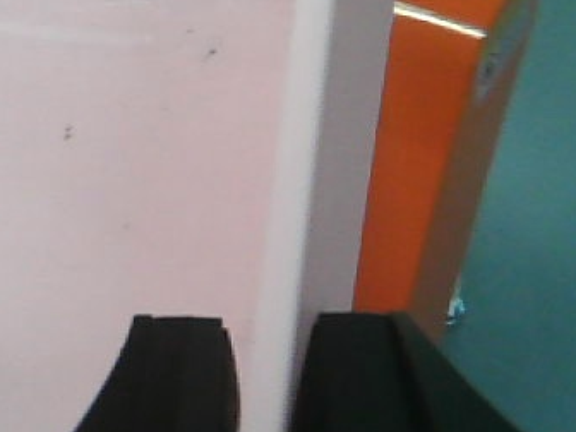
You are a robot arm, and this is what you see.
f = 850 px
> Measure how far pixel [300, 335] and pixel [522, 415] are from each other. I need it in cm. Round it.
approximately 120 centimeters
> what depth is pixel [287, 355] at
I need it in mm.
approximately 109 millimeters
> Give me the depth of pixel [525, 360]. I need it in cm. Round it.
approximately 129 centimeters
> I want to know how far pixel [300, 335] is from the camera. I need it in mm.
approximately 112 millimeters
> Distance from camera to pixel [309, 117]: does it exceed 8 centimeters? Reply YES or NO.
YES
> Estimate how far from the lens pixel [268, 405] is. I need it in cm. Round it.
approximately 11 centimeters
